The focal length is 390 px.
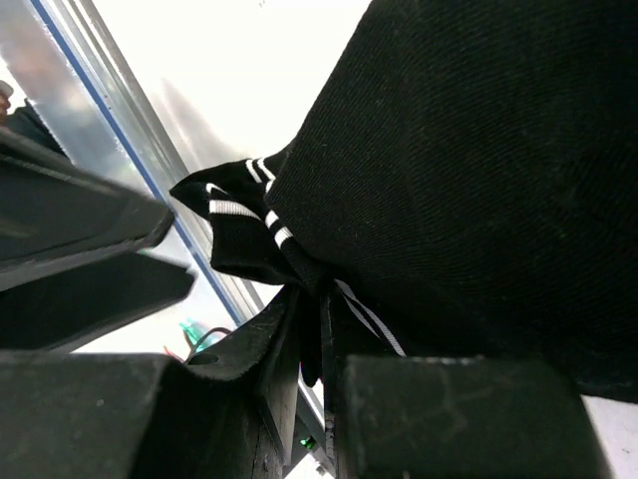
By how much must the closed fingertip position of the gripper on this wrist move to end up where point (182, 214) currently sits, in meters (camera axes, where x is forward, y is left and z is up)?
(0.119, 0.093, 0.034)

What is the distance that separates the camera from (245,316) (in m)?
0.310

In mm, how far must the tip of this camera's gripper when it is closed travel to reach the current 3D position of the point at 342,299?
33

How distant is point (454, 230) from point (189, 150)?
0.497ft

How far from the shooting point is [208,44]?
11.9cm

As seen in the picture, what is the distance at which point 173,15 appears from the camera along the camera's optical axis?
125 millimetres

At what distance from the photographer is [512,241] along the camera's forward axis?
66mm

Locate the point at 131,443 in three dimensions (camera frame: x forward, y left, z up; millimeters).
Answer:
(36, 18, -19)

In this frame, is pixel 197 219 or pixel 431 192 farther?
pixel 197 219

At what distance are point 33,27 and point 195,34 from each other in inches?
8.90

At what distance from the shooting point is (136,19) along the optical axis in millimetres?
147

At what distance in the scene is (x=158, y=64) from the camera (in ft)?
0.516

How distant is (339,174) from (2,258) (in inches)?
3.55

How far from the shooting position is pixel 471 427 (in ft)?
0.099

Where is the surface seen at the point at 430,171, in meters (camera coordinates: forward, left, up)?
(0.069, -0.018, 0.012)

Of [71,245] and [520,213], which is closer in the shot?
[520,213]

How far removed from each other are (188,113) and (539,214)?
0.145 metres

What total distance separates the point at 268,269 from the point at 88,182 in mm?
61

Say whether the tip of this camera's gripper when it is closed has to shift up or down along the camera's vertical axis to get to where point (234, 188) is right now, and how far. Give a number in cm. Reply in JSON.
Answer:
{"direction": "up", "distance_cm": 3.6}

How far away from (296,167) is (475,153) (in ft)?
0.157

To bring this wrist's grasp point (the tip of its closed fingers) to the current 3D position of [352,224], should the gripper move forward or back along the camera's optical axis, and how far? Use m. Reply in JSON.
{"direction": "back", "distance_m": 0.054}

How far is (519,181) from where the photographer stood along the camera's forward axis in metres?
0.060

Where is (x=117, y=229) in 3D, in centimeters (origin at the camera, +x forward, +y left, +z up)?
(11.3, 6.1, 0.2)

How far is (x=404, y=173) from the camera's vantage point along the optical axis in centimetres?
7.4

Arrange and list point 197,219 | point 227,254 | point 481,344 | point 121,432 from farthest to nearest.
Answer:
1. point 197,219
2. point 227,254
3. point 481,344
4. point 121,432

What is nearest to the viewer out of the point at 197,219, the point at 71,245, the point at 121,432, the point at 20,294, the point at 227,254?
the point at 121,432

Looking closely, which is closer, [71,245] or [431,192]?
[431,192]
